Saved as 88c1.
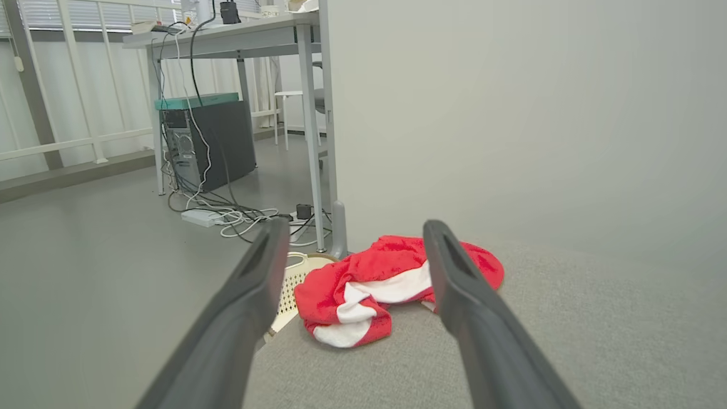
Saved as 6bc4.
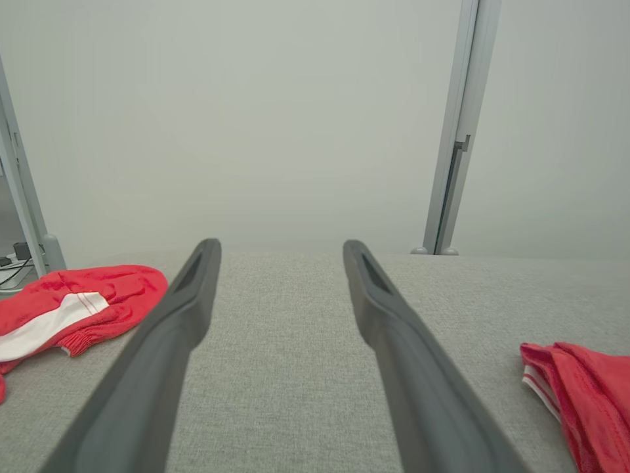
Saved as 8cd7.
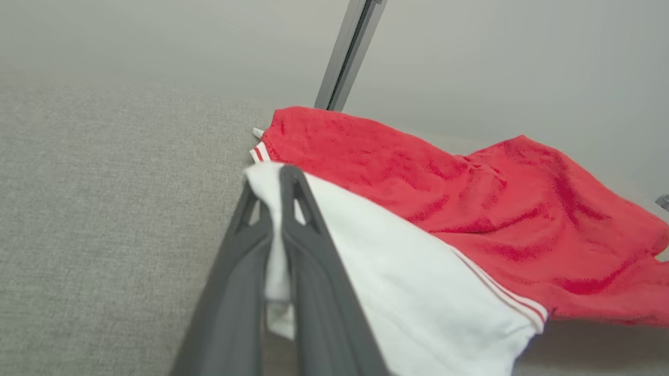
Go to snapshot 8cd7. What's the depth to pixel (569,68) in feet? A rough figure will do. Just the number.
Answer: 3
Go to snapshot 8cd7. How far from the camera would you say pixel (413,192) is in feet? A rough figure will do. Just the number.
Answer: 1
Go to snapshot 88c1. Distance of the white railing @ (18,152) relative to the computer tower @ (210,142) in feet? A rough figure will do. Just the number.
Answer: 4
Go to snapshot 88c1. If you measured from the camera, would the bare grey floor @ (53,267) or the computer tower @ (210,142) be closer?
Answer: bare grey floor
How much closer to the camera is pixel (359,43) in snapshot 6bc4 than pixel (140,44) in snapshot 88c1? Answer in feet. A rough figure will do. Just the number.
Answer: 3
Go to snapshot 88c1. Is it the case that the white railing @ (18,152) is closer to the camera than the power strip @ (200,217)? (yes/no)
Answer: No
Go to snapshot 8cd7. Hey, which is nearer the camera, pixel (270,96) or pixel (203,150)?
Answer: pixel (203,150)
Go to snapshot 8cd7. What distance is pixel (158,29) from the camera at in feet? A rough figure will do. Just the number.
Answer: 2
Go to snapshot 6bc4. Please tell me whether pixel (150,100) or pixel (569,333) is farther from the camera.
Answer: pixel (150,100)
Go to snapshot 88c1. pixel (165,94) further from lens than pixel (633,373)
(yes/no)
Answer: Yes
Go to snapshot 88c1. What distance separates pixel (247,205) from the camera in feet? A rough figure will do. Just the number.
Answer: 6
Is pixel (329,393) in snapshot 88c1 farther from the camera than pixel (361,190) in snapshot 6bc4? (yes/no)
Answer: No
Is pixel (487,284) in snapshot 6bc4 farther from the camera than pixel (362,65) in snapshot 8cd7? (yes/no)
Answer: No
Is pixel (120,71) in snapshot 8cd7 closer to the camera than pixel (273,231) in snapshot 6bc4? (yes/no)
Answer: Yes
